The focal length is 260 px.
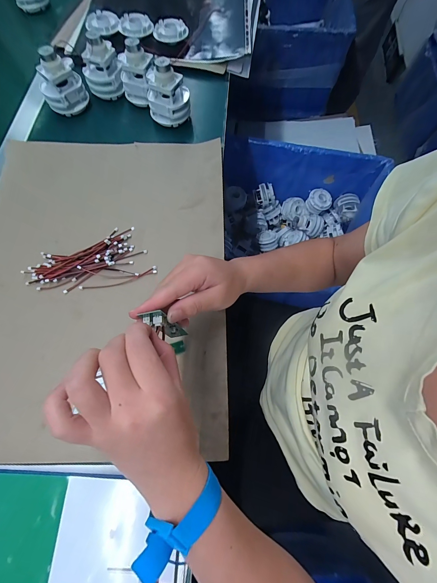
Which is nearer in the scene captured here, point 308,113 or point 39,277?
point 39,277

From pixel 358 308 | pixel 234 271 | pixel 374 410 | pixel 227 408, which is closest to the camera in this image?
pixel 374 410

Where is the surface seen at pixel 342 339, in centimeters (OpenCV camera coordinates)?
(11.9, 4.6, 25.0)

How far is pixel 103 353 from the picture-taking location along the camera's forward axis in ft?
0.578

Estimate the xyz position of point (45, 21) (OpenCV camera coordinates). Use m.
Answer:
(-0.391, -0.612, 0.589)

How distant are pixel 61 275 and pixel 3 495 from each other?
9.73 inches

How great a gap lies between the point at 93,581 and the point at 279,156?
83.5 cm

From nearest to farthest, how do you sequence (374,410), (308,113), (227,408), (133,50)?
1. (374,410)
2. (227,408)
3. (133,50)
4. (308,113)

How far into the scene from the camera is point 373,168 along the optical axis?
692 millimetres

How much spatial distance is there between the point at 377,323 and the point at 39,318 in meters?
0.391

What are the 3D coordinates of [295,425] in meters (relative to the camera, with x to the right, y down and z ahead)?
(0.116, 0.201, 0.390)

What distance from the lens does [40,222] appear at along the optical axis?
0.421m

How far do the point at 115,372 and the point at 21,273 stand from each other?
0.287m

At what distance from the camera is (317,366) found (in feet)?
0.893

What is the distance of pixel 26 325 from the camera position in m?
0.339

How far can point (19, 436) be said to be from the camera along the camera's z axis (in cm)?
28.5

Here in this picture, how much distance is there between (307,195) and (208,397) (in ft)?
2.327

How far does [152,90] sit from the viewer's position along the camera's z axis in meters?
0.415

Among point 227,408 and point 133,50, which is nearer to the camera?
point 227,408

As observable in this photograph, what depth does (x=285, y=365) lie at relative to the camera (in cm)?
44.2

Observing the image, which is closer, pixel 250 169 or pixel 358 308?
pixel 358 308

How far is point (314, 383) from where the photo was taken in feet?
0.917

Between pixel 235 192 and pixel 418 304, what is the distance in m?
0.650
